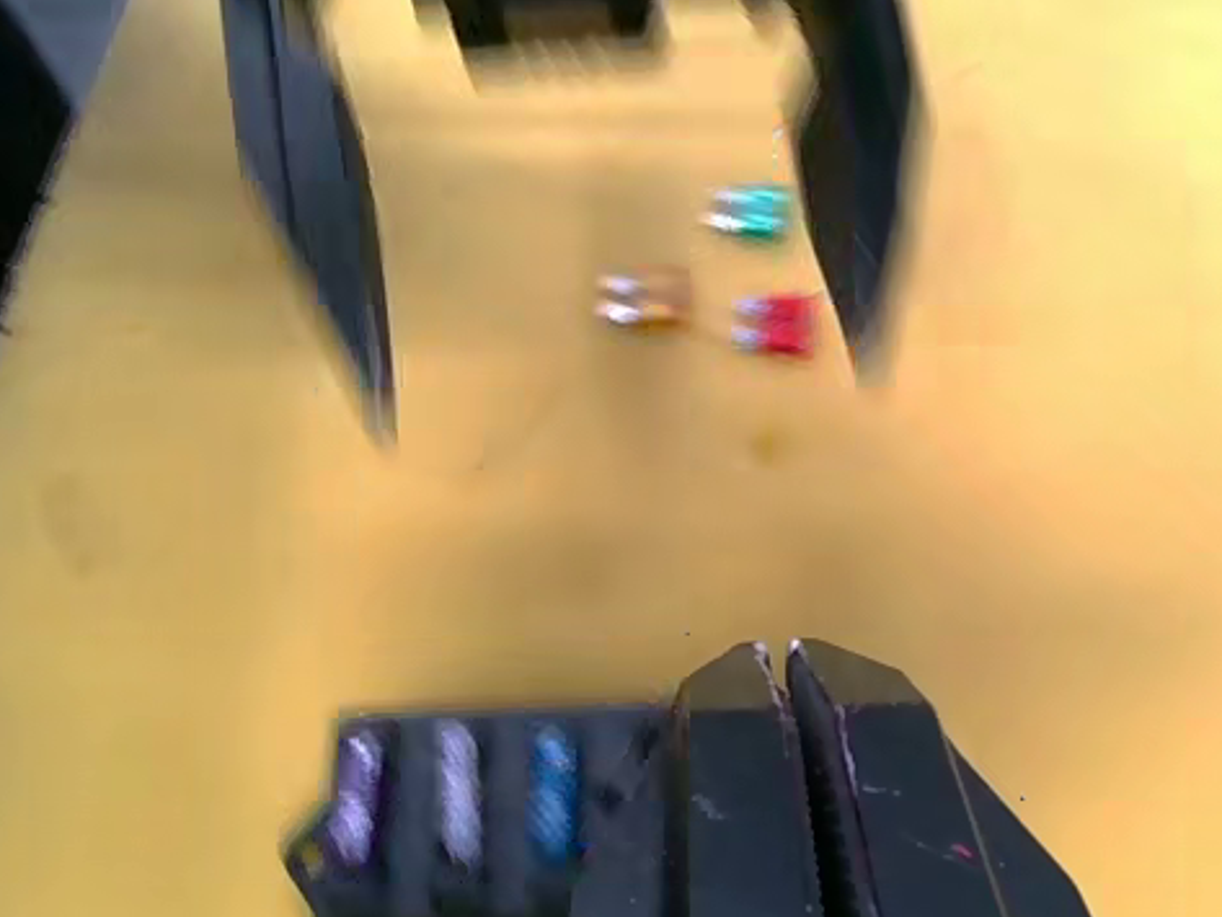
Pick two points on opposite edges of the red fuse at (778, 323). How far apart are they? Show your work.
Real size: about 1.9 cm
Edge pixels: (735, 320), (815, 326)
Size in the image = sqrt((815 - 735)^2 + (326 - 320)^2) = 80 px
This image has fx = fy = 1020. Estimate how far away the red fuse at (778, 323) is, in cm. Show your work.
Depth = focal length * real size / size in the image = 1020 * 1.9 / 80 = 24.2 cm
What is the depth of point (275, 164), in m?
0.143
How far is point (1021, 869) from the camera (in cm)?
6.6
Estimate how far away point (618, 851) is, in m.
0.068
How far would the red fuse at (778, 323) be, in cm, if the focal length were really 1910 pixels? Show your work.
Depth = focal length * real size / size in the image = 1910 * 1.9 / 80 = 45.4 cm
